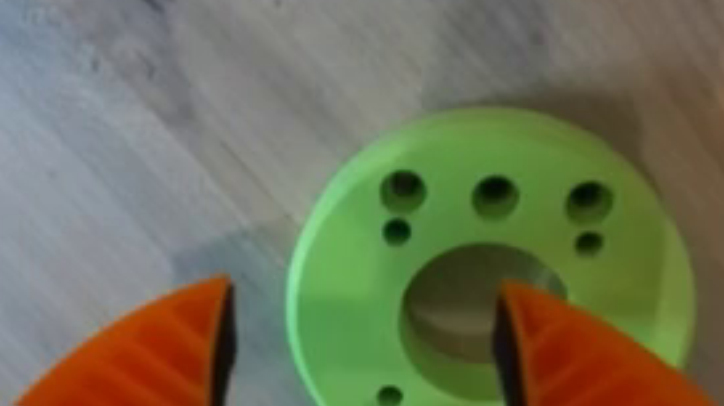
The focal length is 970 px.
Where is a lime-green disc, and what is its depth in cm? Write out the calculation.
Pixel: (486, 195)
Edge pixels: (318, 400), (637, 175)
Apparent size = sqrt((637 - 318)^2 + (400 - 175)^2) = 390 px
Real size: about 8.8 cm
Depth = focal length * real size / apparent size = 970 * 8.8 / 390 = 21.9 cm
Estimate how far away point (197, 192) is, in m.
0.236
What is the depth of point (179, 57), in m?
0.224
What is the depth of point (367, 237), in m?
0.212
